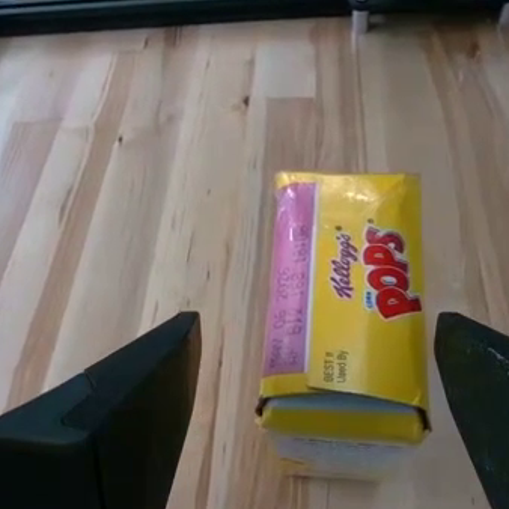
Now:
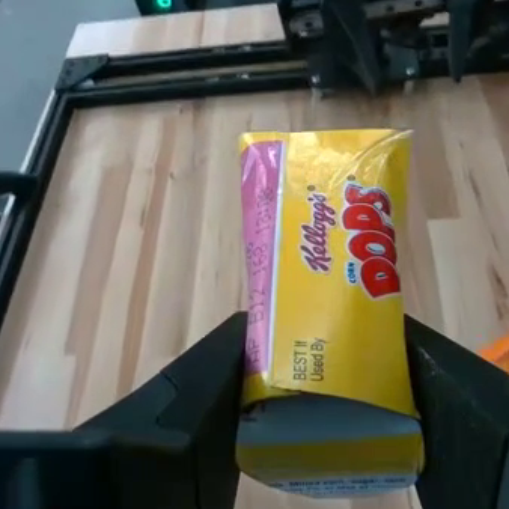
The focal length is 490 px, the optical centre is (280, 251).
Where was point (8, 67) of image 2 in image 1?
out of view
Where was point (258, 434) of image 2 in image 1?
moved
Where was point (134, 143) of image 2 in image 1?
[68, 90]
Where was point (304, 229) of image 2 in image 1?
moved
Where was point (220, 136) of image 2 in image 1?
[203, 83]
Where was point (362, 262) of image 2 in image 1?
moved
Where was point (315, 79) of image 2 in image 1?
out of view
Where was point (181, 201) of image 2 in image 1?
[131, 181]
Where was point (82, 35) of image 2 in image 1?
out of view
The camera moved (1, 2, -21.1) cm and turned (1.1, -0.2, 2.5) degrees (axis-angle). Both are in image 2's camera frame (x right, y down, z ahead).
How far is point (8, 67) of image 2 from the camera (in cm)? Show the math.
In image 1: out of view, so can't triangulate
Estimated depth ≈ 222.7 cm
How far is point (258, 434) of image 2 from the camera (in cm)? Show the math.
In image 1: it moved, so can't triangulate
Estimated depth ≈ 8.4 cm
